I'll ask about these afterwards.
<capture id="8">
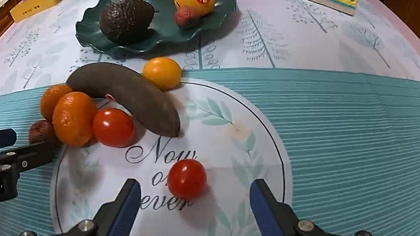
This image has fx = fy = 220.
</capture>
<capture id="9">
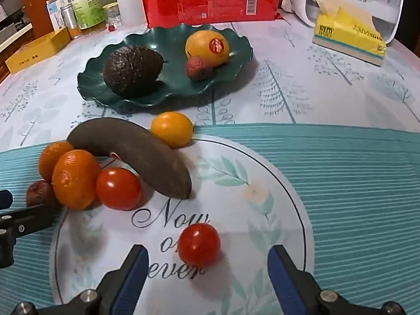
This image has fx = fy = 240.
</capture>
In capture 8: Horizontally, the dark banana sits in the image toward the left.
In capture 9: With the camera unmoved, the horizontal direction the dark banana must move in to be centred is right.
